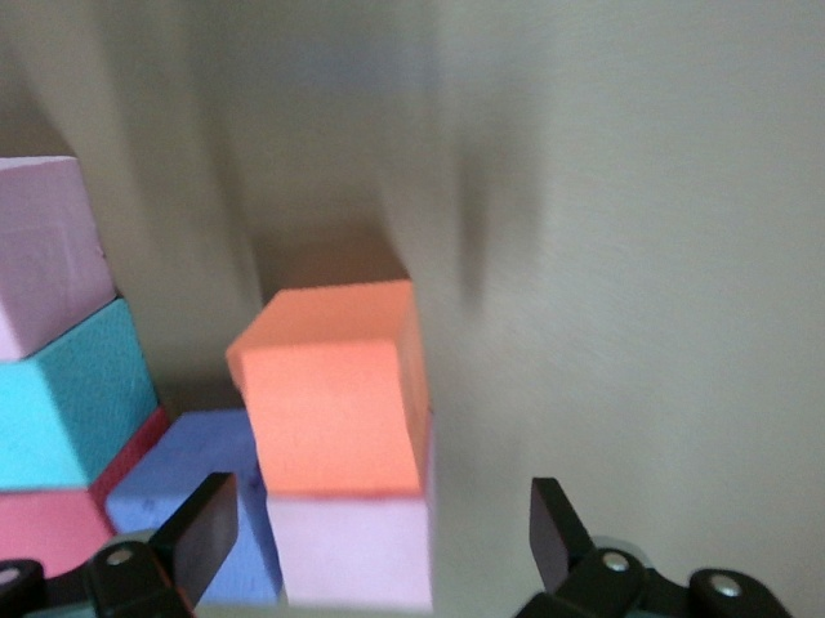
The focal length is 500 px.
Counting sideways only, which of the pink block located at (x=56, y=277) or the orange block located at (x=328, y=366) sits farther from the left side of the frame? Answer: The orange block.
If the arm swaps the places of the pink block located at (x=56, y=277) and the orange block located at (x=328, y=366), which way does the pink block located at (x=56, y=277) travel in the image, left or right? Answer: Right.
